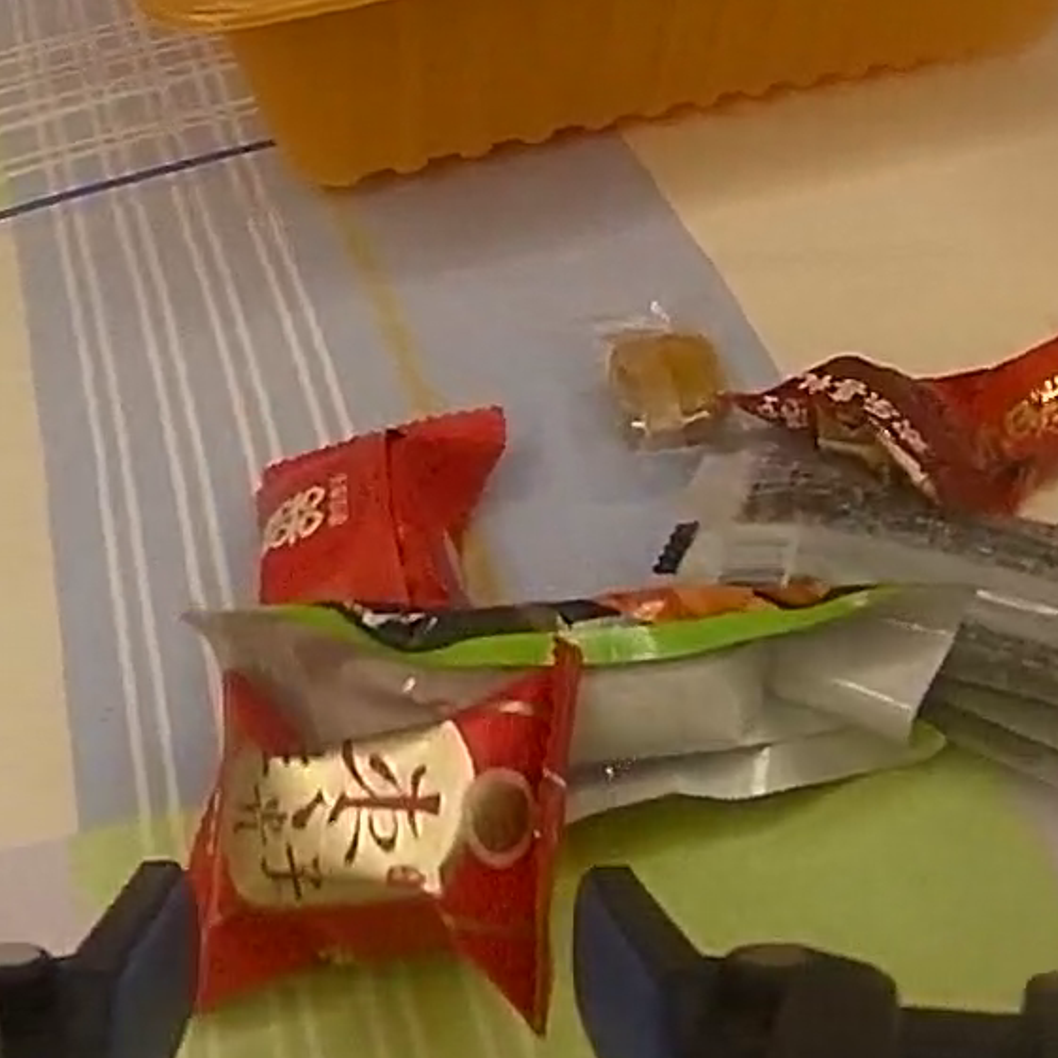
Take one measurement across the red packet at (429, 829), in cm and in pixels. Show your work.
Real span ≈ 4.9 cm
Opposite edges: (203, 813), (557, 839)
Span in the image = √((557 - 203)² + (839 - 813)²) = 355 px
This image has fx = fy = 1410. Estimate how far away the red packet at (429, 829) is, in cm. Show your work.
Depth = focal length × real span / span in the image = 1410 × 4.9 / 355 = 19.5 cm
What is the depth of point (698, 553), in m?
0.230
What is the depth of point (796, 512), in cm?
22.9
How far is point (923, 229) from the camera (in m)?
0.303
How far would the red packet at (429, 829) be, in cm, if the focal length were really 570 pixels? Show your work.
Depth = focal length × real span / span in the image = 570 × 4.9 / 355 = 7.9 cm
